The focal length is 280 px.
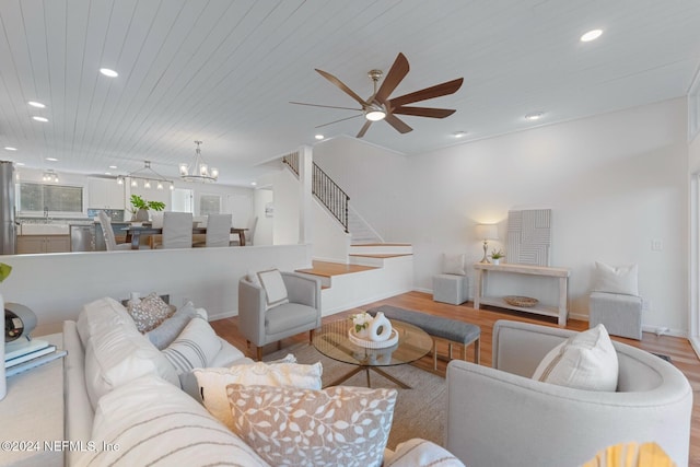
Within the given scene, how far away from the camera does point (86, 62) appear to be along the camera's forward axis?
8.65 feet

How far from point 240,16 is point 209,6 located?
202mm

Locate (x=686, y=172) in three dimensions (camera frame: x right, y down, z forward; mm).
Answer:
(4025, -733, 3379)

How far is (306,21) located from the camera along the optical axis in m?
2.11

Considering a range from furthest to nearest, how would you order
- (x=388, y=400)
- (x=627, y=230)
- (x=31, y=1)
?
(x=627, y=230) → (x=31, y=1) → (x=388, y=400)

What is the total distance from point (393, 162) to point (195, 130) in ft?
13.1

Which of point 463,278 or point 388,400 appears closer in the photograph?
point 388,400

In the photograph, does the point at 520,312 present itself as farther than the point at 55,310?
Yes

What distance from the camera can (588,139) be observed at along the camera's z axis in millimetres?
4020

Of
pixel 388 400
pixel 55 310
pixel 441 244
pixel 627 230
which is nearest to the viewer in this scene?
pixel 388 400

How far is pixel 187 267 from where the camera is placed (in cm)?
381

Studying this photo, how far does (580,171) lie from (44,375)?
5.61 m

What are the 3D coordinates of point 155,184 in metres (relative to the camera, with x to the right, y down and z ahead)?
(-5.84, -1.48, 8.49)

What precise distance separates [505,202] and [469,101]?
6.68 ft

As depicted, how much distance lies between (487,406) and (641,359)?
713mm

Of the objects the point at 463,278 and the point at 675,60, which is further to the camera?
the point at 463,278

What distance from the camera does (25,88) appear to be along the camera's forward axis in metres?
3.14

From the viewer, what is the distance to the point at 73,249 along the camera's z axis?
467cm

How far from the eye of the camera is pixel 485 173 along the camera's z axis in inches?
196

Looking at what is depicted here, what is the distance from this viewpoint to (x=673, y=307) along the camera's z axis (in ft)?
11.4

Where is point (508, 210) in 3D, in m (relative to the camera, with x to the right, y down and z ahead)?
(2.64, -0.38, 4.71)

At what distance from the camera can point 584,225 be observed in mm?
4074

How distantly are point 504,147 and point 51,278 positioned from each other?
249 inches
